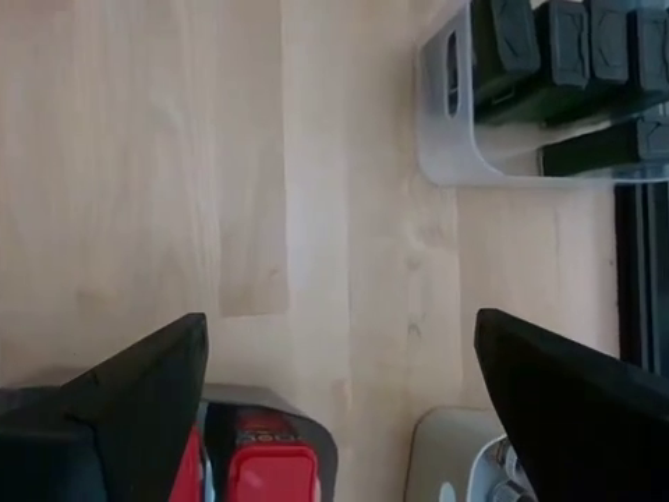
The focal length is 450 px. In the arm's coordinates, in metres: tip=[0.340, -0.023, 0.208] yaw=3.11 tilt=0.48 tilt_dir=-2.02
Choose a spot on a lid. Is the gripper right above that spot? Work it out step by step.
Lid: pixel (273, 472)
Where the gripper would land: (248, 301)
Error right in the image ≈ 0.006 m
Error up in the image ≈ -0.086 m
Image right, in the arm's axes = (cos(yaw), sin(yaw)) = (cos(3.11), sin(3.11)) = (-1.000, 0.032)
Image up, in the arm's axes = (-sin(yaw), cos(yaw)) = (-0.032, -1.000)
Move = error right × image right + error up × image up = 0.006 × (-1.000, 0.032) + (-0.086) × (-0.032, -1.000) = (-0.003, 0.086) m
Goal = tip + move = (0.340, -0.023) + (-0.003, 0.086) = (0.337, 0.063) m
Distance to move = √((-0.003)² + 0.086²) = 0.086 m
Lined up (within 0.02 m)? 0.086 ≥ 0.02, so no
